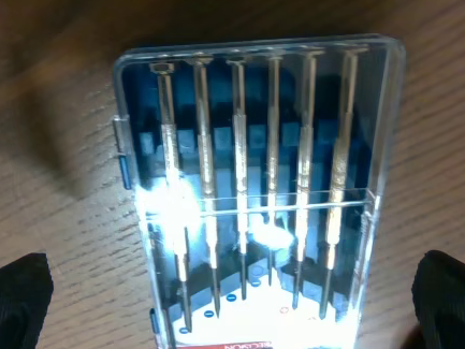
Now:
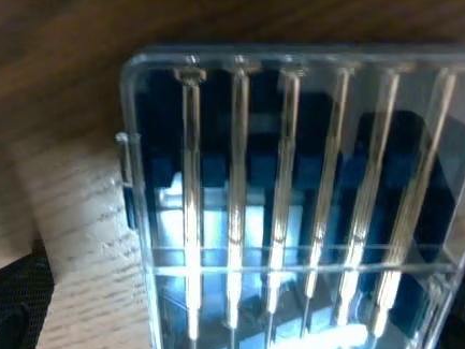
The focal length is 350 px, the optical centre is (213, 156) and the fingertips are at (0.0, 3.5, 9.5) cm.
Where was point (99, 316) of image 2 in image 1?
[106, 271]
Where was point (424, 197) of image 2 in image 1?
[349, 150]
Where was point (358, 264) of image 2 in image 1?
[305, 205]
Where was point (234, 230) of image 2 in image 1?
[206, 186]
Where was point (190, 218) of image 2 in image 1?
[171, 177]
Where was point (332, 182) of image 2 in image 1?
[277, 143]
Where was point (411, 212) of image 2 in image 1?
[341, 163]
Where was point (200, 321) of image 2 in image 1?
[187, 265]
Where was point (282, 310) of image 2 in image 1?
[252, 252]
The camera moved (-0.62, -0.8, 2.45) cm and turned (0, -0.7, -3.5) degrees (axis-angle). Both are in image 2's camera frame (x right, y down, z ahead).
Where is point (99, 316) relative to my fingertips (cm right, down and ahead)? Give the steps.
In image 1: (106, 271)
Lens distortion: small
With the camera's turn undone = (106, 271) rotated by (0, 0.7, 3.5) degrees = (104, 264)
Shift in y = 264 - 316 = -52 px
Pixels from centre = 264 - 156 = 108 px
Depth = (focal length * move down - pixels from centre * move ahead) / shift = (350 * (-0.8) - 108 * 2.45) / (-52) = (-280 - 264.6) / (-52) = -544.6 / (-52) = 10.5 cm
Right of the camera = (x - centre x) * depth / focal length = (99 - 213) * 10.5 / 350 = -3.4 cm
Down from the camera = (y - centre y) * depth / focal length = (316 - 156) * 10.5 / 350 = 4.8 cm
Offset = (right, down, depth) - fingertips = (-3.4, 4.8, 10.5) - (0.0, 3.5, 9.5) = (-3.4, 1.3, 1.0) cm
Would closing now pinch that exact spot? maybe
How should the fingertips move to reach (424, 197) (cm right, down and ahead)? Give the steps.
In image 1: (349, 150)
Lens distortion: small
With the camera's turn undone = (349, 150) rotated by (0, 0.7, 3.5) degrees = (354, 158)
Shift in x = 354 - 424 = -70 px
Pixels from centre = 354 - 213 = 141 px
Depth = (focal length * move right - pixels from centre * move ahead) / shift = (350 * (-0.62) - 141 * 2.45) / (-70) = (-217 - 345.45) / (-70) = -562.45 / (-70) = 8.0 cm
Right of the camera = (x - centre x) * depth / focal length = (424 - 213) * 8.0 / 350 = 4.8 cm
Down from the camera = (y - centre y) * depth / focal length = (197 - 156) * 8.0 / 350 = 0.9 cm
Offset = (right, down, depth) - fingertips = (4.8, 0.9, 8.0) - (0.0, 3.5, 9.5) = (4.8, -2.6, -1.5) cm
Would closing now pinch that exact spot? no
